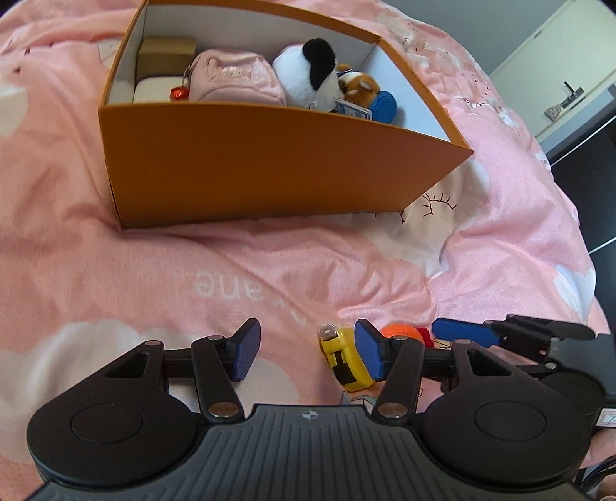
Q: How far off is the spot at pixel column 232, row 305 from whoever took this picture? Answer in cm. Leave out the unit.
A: 18.3
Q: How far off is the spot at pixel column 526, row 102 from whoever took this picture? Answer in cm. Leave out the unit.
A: 156.8
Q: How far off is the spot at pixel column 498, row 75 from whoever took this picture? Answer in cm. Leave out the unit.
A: 176.3
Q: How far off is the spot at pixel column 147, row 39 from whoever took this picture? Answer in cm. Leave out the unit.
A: 20.0
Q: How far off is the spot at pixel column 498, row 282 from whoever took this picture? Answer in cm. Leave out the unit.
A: 26.1
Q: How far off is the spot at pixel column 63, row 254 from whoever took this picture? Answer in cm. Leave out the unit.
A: 13.2
